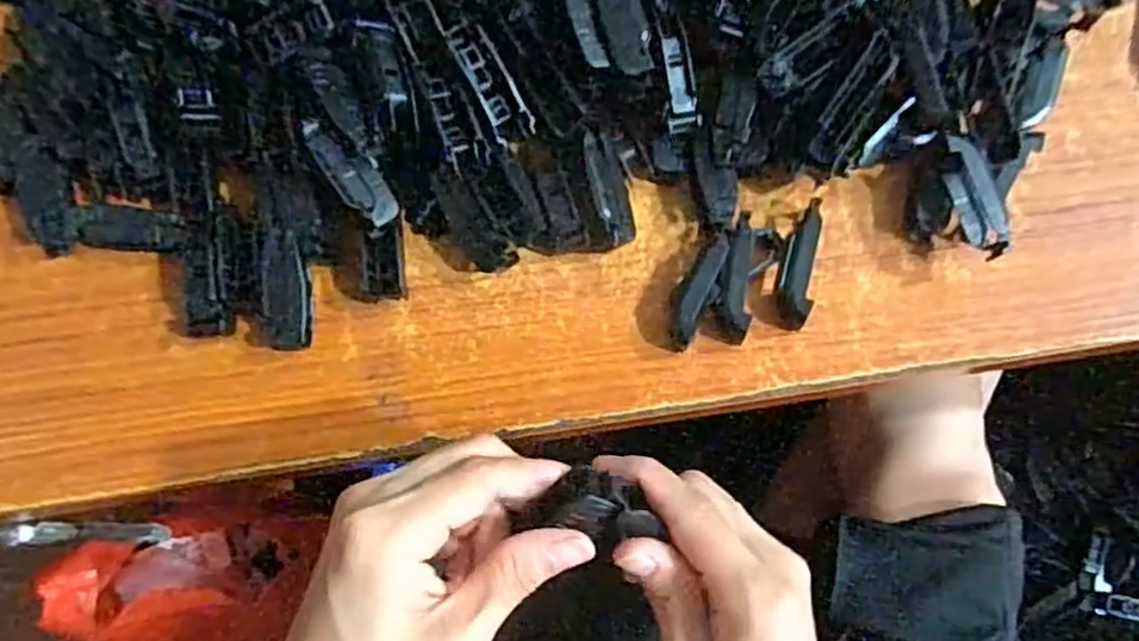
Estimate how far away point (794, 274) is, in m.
0.331
